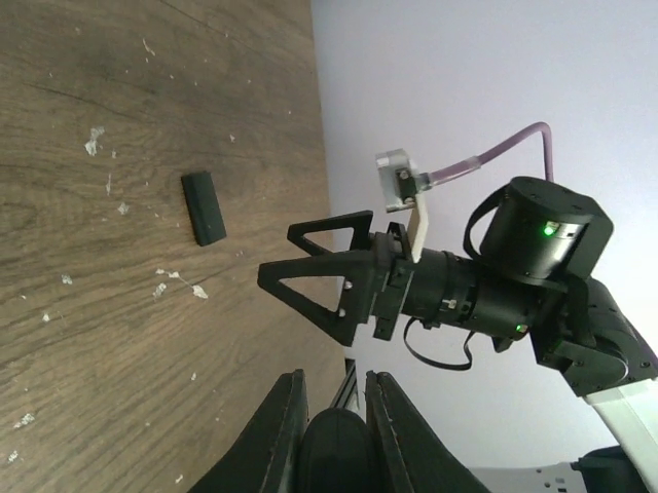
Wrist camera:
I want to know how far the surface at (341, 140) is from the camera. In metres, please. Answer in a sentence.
The depth of the surface at (341, 140) is 0.744 metres.
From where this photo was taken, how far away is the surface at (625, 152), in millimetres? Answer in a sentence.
Relative to the camera, the surface at (625, 152) sits at a depth of 637 millimetres.
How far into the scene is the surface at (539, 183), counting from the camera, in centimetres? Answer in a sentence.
Seen from the camera, the surface at (539, 183) lies at a depth of 29.2 centimetres.
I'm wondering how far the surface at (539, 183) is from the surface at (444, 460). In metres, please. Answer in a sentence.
The surface at (444, 460) and the surface at (539, 183) sit about 0.281 metres from each other.
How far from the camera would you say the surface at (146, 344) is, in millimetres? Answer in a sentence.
Seen from the camera, the surface at (146, 344) lies at a depth of 288 millimetres.
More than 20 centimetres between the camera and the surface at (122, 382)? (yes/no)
yes
